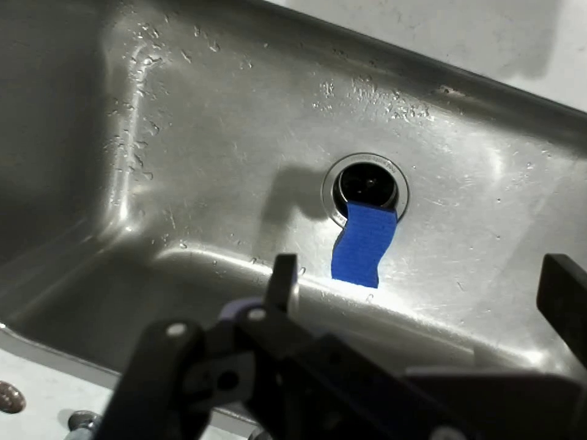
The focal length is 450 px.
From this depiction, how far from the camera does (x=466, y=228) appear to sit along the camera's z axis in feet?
1.945

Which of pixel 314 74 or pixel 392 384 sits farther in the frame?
pixel 314 74

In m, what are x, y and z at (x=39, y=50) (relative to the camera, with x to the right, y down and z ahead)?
(-0.246, -0.165, 0.462)

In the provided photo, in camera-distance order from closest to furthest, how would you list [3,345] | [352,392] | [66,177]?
[352,392]
[3,345]
[66,177]

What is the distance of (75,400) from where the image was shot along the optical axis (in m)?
0.510

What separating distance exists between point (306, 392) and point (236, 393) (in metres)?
0.032

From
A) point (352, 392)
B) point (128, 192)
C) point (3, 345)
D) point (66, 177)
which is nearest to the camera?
point (352, 392)

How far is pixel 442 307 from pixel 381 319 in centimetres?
9.1

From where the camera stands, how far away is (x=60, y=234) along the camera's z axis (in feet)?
1.905

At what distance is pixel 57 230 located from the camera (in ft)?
1.891

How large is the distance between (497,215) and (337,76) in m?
0.276

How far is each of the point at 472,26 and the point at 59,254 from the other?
0.524 meters

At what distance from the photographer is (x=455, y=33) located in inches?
11.19

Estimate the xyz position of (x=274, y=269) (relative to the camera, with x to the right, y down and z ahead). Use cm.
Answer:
(-0.6, 1.6, 14.8)

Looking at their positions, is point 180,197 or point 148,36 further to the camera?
point 180,197

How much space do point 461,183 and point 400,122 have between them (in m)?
0.114

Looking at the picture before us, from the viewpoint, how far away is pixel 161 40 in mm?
549

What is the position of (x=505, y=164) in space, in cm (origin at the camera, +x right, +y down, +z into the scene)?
(26.6, -7.0, 54.2)

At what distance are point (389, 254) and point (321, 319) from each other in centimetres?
13.5

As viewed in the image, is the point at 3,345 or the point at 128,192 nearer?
the point at 3,345

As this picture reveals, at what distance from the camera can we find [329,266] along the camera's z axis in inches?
25.84

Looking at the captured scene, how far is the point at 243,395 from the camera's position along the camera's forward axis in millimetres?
118

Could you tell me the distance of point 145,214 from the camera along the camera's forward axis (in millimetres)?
655
